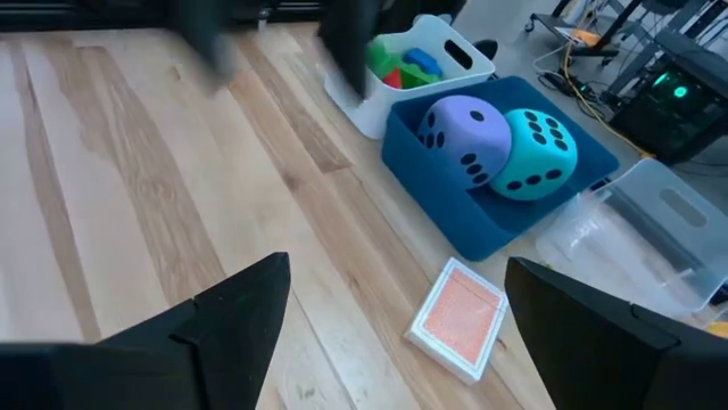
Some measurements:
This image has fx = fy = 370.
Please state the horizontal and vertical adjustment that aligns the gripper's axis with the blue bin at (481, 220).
right 9.5 centimeters and down 7.5 centimeters
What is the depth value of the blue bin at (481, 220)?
about 33.9 centimeters
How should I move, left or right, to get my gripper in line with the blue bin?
right
